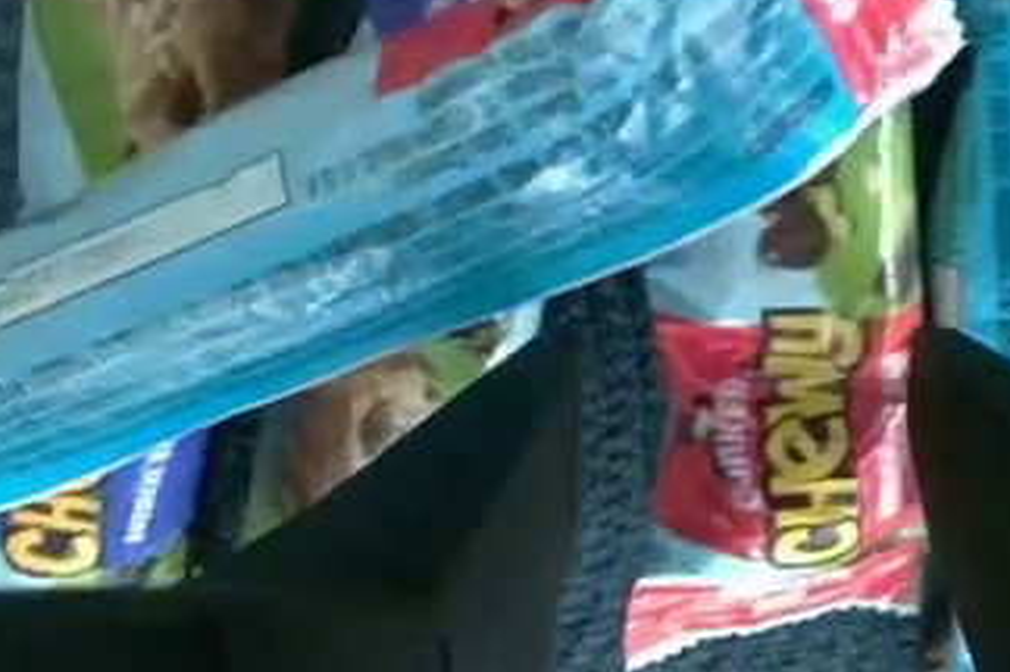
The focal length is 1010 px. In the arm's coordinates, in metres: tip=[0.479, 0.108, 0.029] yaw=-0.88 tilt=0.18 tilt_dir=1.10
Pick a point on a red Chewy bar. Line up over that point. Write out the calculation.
Red Chewy bar: pixel (773, 423)
Spot straight below the gripper: (746, 367)
Error right in the image ~ 0.003 m
Error up in the image ~ -0.004 m
Image right, in the arm's axes = (cos(yaw), sin(yaw)) = (cos(-0.88), sin(-0.88)) = (0.637, -0.771)
Image up, in the arm's axes = (-sin(yaw), cos(yaw)) = (0.771, 0.637)
Move = error right * image right + error up * image up = 0.003 * (0.637, -0.771) + (-0.004) * (0.771, 0.637) = (-0.001, -0.005) m
Goal = tip + move = (0.479, 0.108) + (-0.001, -0.005) = (0.478, 0.103) m
Length of the move = sqrt((-0.001)**2 + (-0.005)**2) = 0.005 m
Lined up to begin with (within 0.02 m)? 0.005 < 0.02, so yes
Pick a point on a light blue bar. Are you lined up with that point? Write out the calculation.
Light blue bar: pixel (351, 223)
Spot straight below the gripper: (746, 367)
Error right in the image ~ -0.035 m
Error up in the image ~ 0.019 m
Image right, in the arm's axes = (cos(yaw), sin(yaw)) = (cos(-0.88), sin(-0.88)) = (0.637, -0.771)
Image up, in the arm's axes = (-sin(yaw), cos(yaw)) = (0.771, 0.637)
Move = error right * image right + error up * image up = -0.035 * (0.637, -0.771) + 0.019 * (0.771, 0.637) = (-0.008, 0.039) m
Goal = tip + move = (0.479, 0.108) + (-0.008, 0.039) = (0.471, 0.147) m
Length of the move = sqrt((-0.008)**2 + 0.039**2) = 0.040 m
Lined up (within 0.02 m)? 0.040 >= 0.02, so no
